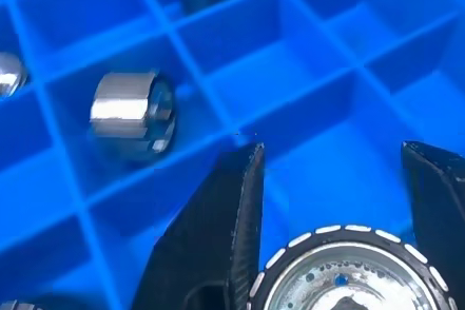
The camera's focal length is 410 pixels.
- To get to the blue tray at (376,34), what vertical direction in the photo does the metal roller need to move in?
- Up.
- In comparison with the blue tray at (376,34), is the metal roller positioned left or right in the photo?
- Left.
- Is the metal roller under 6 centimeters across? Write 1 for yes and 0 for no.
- 1
